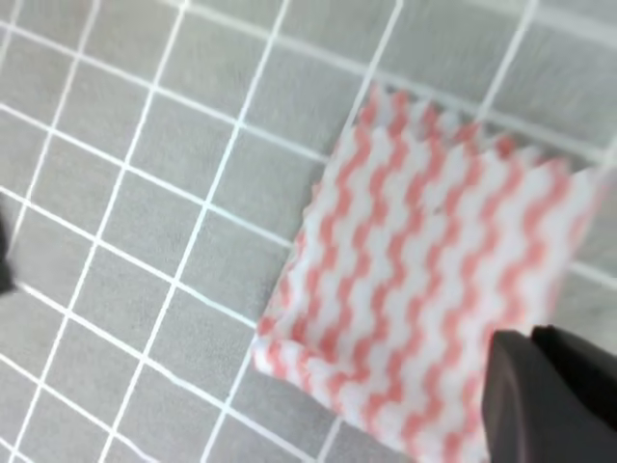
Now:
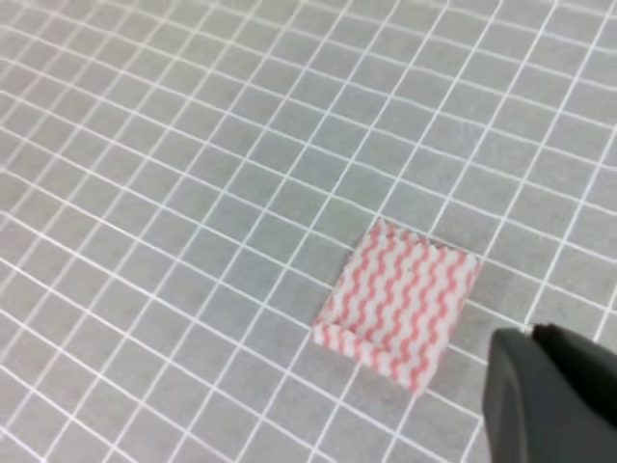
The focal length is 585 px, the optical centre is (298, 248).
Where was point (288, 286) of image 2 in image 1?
[213, 245]
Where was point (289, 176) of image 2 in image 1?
[190, 4]
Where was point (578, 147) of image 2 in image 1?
out of view
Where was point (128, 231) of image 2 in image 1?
out of view
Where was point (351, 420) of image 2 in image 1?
out of view
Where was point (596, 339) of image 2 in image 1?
out of view
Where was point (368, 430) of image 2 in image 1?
out of view
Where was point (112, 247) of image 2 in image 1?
out of view
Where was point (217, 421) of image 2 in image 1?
out of view
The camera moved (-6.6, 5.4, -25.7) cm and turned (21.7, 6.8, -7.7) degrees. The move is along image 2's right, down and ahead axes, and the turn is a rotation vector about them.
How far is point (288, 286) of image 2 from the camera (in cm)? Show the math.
Same point in image 1: (213, 245)
Lens distortion: small
Corrected for the turn = (213, 245) rotated by (-21.7, -6.8, 7.7) degrees = (116, 462)
Shift in y = 462 - 286 = 176 px
Pixels from centre = 462 - 248 = 214 px
Depth = (focal length * move down - pixels from centre * move ahead) / shift = (585 * 5.4 - 214 * (-25.7)) / 176 = (3159 - (-5499.8)) / 176 = 8658.8 / 176 = 49.2 cm
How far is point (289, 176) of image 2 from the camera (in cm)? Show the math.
Same point in image 1: (190, 4)
Lens distortion: small
Corrected for the turn = (190, 4) rotated by (-21.7, -6.8, 7.7) degrees = (146, 219)
Shift in x = 146 - 289 = -143 px
Pixels from centre = 146 - 298 = -152 px
Depth = (focal length * move right - pixels from centre * move ahead) / shift = (585 * (-6.6) - (-152) * (-25.7)) / (-143) = (-3861 - 3906.4) / (-143) = -7767.4 / (-143) = 54.3 cm
